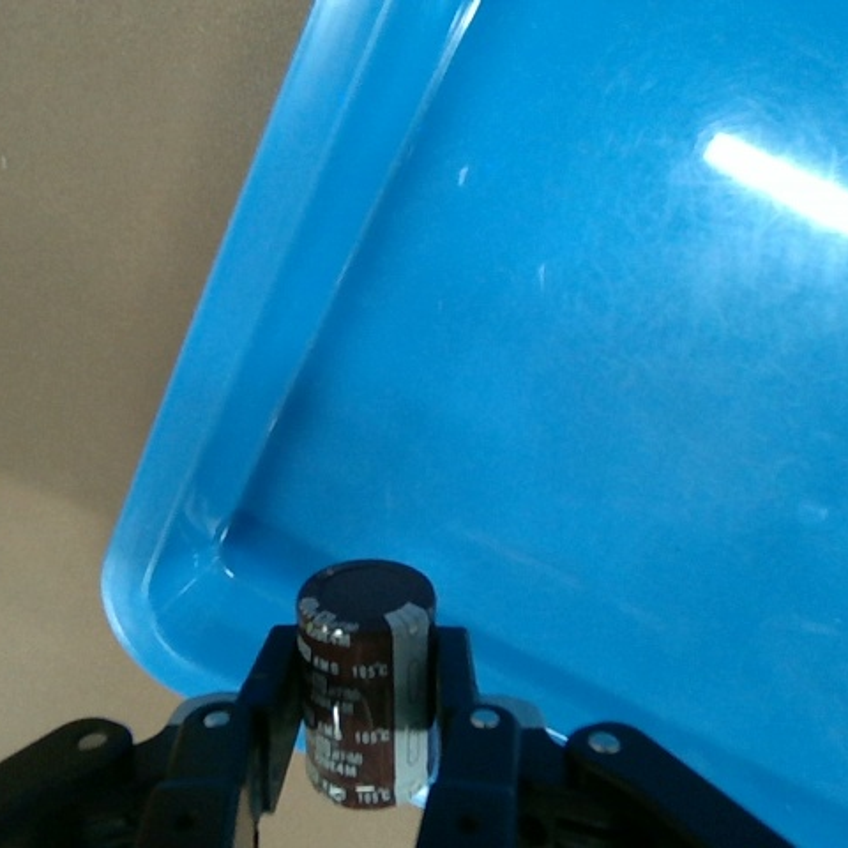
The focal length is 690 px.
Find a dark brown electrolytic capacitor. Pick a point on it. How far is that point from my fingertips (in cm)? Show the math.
Where the fingertips would meet: at (367, 690), depth ≈ 16.4 cm
Dark brown electrolytic capacitor: at (364, 681), depth ≈ 13.6 cm
Forward = object depth − fingertip depth = 13.6 − 16.4 = -2.8 cm
Right of the fingertips ≈ 0.1 cm
Down from the fingertips ≈ -1.3 cm
Distance = √(forward² + right² + down²) = √((-2.8)² + 0.1² + (-1.3)²) = 3.1 cm
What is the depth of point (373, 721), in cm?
13.9
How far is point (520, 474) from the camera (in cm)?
18.9
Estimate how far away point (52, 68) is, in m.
0.165
